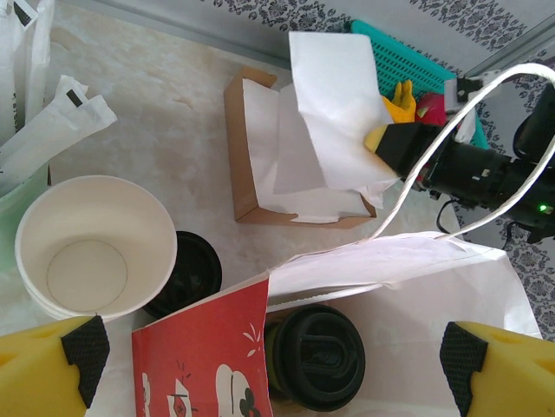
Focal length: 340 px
[INFO] the coffee cup seen at (x=316, y=356) distance from the brown box seen at (x=244, y=148): 25.9 cm
[INFO] Euclidean distance the spot at (x=445, y=301) to the spot at (x=529, y=225): 11.9 cm
[INFO] proximity winner the spot at (x=529, y=225) vs the brown box seen at (x=244, y=148): the spot at (x=529, y=225)
